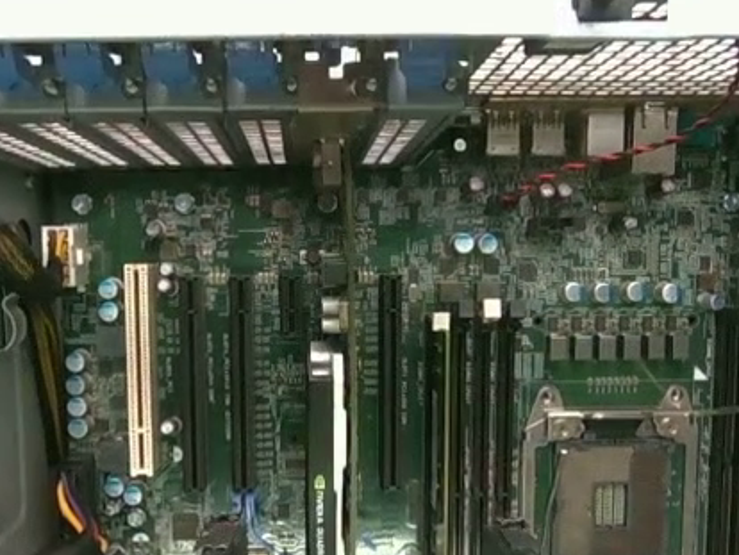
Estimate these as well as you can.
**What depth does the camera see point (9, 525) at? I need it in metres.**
Roughly 0.241 m.

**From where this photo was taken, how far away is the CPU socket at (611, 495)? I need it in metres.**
Estimated at 0.303 m.

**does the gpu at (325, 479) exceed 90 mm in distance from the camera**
Yes.

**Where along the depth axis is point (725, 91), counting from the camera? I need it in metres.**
Point (725, 91) sits about 0.263 m away.

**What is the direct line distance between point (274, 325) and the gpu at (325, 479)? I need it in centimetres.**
Around 8.6 cm.

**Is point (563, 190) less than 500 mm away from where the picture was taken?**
Yes.

